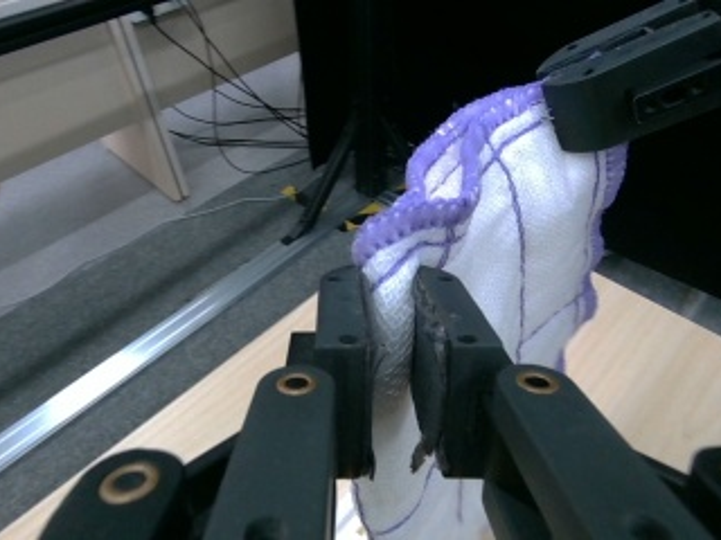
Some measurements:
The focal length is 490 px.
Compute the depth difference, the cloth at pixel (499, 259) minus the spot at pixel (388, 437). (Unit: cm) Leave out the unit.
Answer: 4
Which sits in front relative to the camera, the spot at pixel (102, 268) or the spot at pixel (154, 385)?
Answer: spot at pixel (154, 385)
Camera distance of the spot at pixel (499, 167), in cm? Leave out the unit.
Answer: 13
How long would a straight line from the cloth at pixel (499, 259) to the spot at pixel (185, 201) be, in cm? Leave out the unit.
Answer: 166
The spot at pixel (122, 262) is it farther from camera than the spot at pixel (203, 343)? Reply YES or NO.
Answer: YES
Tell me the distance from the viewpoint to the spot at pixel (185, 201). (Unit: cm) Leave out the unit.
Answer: 165
